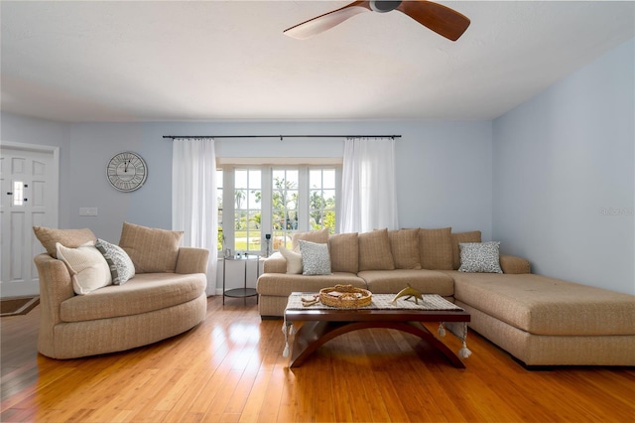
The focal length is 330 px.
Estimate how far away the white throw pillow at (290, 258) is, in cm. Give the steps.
Opposite edges: (283, 246), (293, 274)
Physical size ≈ 33.9 cm
Size in pixels = √((293 − 283)² + (274 − 246)²) = 30 px
Distance from the camera = focal length × physical size ÷ size in pixels = 330 × 33.9 ÷ 30 = 372.9 cm
